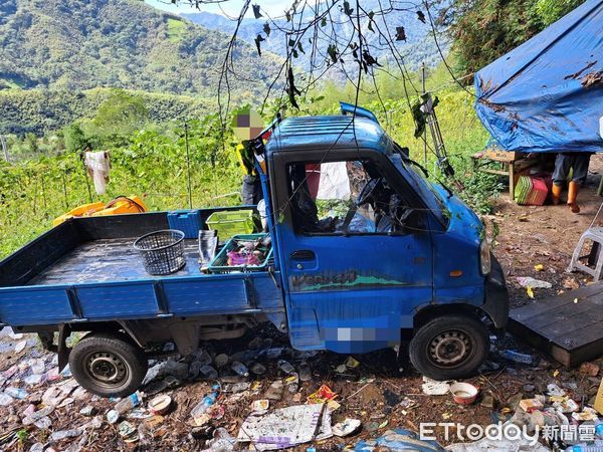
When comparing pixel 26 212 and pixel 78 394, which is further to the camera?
pixel 26 212

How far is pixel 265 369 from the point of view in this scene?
12.4ft

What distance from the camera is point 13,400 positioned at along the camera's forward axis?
371 cm

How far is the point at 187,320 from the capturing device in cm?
346

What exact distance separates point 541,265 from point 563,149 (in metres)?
1.54

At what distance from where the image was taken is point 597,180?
26.7ft

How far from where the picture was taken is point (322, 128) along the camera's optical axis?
10.9 ft

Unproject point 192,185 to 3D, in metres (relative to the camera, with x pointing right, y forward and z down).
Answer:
(-2.41, 9.00, -0.90)

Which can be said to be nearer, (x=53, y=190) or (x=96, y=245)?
(x=96, y=245)

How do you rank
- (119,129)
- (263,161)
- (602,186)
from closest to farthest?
(263,161) → (602,186) → (119,129)

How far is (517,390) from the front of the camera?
3.32 meters

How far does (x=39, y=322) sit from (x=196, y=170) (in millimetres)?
6624

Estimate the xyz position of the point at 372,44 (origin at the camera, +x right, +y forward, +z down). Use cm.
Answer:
(31, 177, -79)

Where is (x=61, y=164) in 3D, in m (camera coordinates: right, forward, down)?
(-5.36, 9.11, -1.38)

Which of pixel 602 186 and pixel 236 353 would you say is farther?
pixel 602 186

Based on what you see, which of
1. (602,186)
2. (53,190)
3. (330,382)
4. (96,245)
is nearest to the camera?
(330,382)

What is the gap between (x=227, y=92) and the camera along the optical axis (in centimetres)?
201

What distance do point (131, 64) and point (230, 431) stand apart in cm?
6767

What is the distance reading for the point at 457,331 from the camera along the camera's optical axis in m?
3.36

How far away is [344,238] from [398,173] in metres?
0.63

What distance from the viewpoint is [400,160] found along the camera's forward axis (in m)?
3.23

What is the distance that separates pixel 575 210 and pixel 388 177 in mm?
5429

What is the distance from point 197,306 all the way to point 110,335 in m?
0.87
